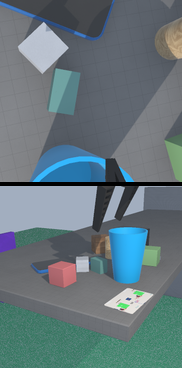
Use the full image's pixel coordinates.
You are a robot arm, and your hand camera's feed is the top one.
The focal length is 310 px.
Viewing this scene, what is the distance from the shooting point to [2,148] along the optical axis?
10.74 inches

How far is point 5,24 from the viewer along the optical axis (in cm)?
27.3

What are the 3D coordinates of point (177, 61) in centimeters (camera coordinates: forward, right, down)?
(30.4, 8.5, -2.9)

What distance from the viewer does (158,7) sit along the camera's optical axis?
0.983 feet

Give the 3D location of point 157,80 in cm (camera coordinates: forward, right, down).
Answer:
(30.0, 6.5, -1.0)

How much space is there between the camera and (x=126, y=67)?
294 mm

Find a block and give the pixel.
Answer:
(63, 91)

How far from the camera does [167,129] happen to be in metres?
0.302

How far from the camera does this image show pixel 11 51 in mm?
274

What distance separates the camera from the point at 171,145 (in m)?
0.287

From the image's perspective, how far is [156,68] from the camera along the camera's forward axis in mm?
300

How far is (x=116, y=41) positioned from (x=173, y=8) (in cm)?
6.7
